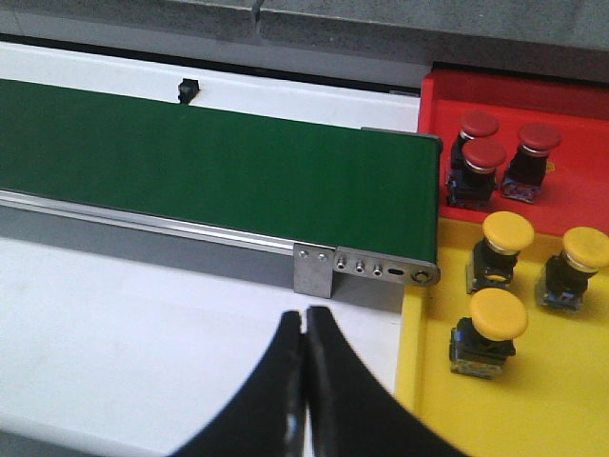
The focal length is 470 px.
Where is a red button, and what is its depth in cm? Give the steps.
Pixel: (540, 137)
Edges: (520, 137), (560, 137)
Size in pixels = 560 − 520 = 40 px
Physical size ≈ 3.6 cm
Depth = focal length × physical size ÷ size in pixels = 470 × 3.6 ÷ 40 = 42.3 cm
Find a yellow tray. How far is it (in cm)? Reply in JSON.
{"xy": [544, 407], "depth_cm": 34.8}
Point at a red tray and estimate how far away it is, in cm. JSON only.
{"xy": [574, 199], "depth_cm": 48.8}
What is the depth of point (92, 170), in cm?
41.8
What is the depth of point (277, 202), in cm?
39.3
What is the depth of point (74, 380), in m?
0.365
